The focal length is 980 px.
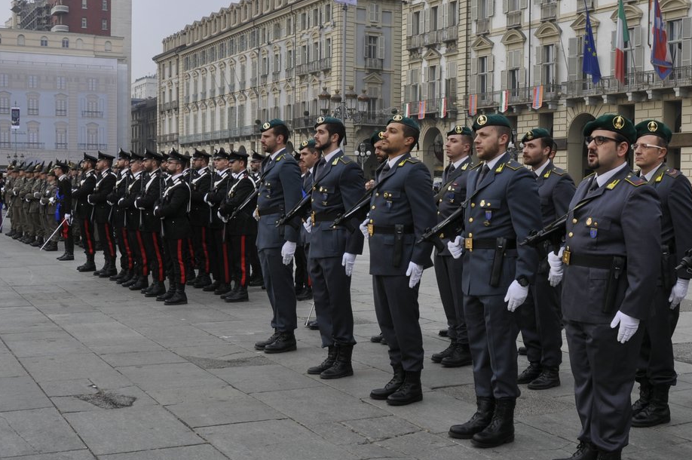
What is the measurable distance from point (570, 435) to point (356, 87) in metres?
58.3

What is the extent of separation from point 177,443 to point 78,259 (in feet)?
46.0

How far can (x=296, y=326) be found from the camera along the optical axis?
9.91 metres

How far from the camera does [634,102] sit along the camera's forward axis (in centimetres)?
3852

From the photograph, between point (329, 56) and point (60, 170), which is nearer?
point (60, 170)

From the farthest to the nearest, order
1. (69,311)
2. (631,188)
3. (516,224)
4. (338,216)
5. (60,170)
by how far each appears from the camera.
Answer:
(60,170), (69,311), (338,216), (516,224), (631,188)

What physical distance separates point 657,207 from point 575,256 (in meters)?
0.53

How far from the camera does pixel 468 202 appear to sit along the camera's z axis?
6.20 m

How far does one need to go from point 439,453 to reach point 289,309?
3.60 m

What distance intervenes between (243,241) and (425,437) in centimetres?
747

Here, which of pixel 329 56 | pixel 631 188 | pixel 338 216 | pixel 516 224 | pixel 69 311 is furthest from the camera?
pixel 329 56

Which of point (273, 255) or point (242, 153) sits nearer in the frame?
point (273, 255)

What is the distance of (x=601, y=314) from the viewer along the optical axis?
5.04 meters

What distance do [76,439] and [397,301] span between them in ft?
7.93

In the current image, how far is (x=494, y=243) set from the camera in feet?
19.6

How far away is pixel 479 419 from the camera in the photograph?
5911 mm

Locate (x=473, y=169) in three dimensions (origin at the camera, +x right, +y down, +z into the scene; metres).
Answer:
(0.90, -0.43, 6.93)

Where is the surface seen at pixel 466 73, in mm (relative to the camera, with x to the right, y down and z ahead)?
(6026, -7811, 49072)

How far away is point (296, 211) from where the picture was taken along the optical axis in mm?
8971

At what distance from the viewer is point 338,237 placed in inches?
312

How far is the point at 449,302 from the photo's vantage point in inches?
354

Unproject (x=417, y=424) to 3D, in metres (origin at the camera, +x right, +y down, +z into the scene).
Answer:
(0.47, 1.26, 6.30)

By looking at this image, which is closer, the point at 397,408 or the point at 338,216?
the point at 397,408
